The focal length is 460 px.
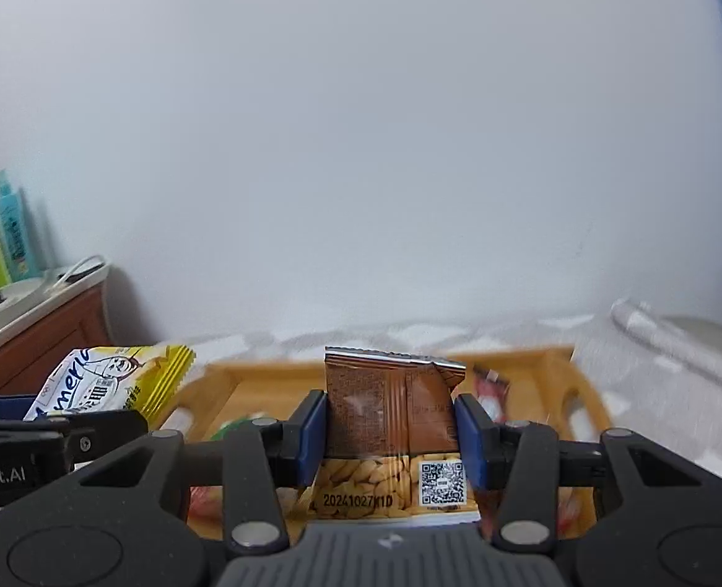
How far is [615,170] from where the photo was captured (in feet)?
1.671

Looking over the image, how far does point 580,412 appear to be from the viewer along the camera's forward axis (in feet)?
1.079

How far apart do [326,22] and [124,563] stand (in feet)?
1.934

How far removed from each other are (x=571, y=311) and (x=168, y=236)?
0.597 metres

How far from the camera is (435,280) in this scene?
2.000 ft

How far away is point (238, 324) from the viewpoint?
0.688 metres

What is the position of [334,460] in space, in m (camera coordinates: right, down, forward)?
(-0.008, 0.048, 0.125)

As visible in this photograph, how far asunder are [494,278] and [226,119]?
41.9 centimetres

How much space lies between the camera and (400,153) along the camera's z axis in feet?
1.821

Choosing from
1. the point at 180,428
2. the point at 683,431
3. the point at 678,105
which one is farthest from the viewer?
the point at 678,105

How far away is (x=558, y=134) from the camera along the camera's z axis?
0.509 meters

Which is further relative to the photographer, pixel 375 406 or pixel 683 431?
pixel 683 431

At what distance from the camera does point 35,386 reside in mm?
489

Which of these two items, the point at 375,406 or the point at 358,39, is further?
the point at 358,39

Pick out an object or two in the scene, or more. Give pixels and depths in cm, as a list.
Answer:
- brown almond packet [389,409]: 13.7 cm
- wooden cabinet [45,341]: 51.2 cm

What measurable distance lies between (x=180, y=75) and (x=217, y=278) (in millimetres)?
301

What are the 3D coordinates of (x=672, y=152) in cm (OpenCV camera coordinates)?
(40.3, -18.5, 48.1)

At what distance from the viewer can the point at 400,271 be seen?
614 millimetres
